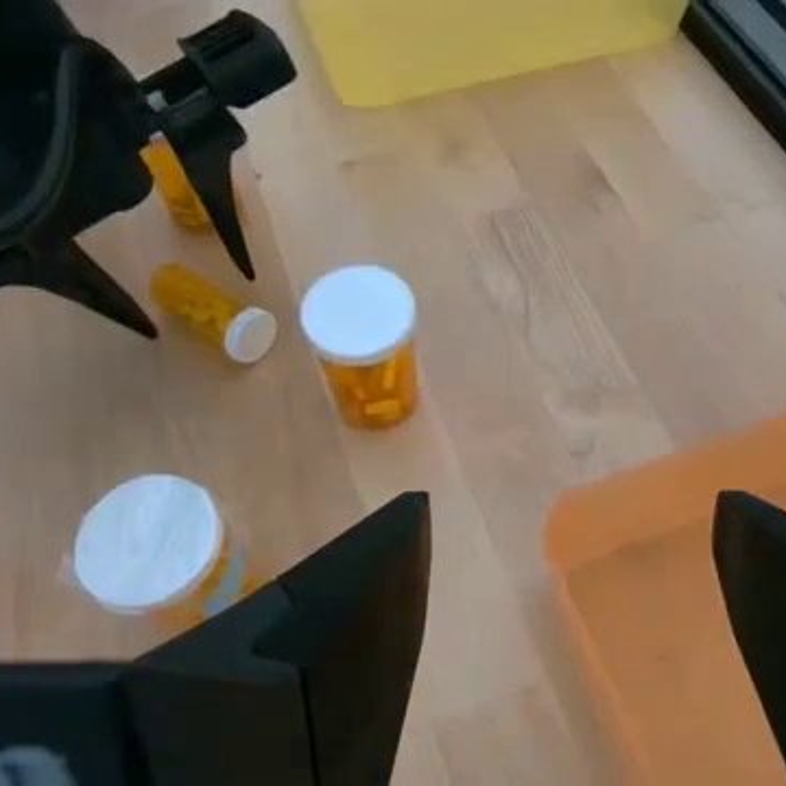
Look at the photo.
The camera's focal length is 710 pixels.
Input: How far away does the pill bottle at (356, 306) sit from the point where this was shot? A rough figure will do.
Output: 275 millimeters.
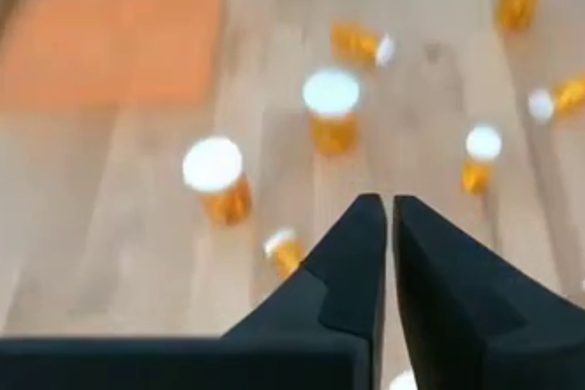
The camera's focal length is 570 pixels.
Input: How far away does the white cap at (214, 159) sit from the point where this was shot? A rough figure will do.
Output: 430 millimeters.
